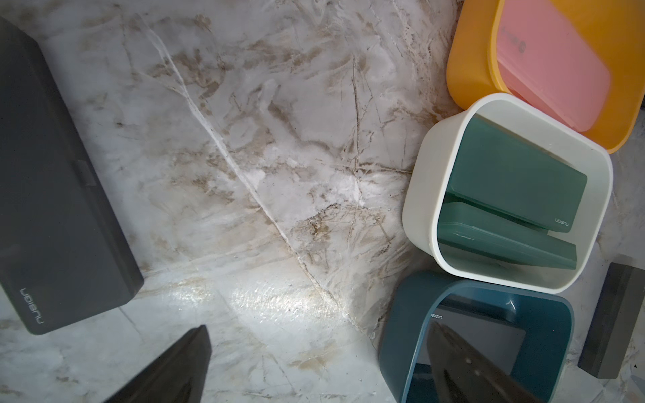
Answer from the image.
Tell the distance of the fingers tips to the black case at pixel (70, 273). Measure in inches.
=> The black case at pixel (70, 273) is 7.6in away.
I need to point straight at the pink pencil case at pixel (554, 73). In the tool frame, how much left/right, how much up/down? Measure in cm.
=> In the gripper frame, pointing the fingers straight at the pink pencil case at pixel (554, 73) calls for a shift of 25.7cm right and 10.1cm up.
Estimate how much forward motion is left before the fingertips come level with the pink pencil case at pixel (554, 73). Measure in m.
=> I'd say 0.221m.
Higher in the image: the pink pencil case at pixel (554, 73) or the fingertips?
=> The pink pencil case at pixel (554, 73) is higher in the image.
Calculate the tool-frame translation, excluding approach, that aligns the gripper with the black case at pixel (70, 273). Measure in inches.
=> In the gripper's own frame, pointing the fingers straight at the black case at pixel (70, 273) calls for a shift of 7.1in left and 1.0in down.
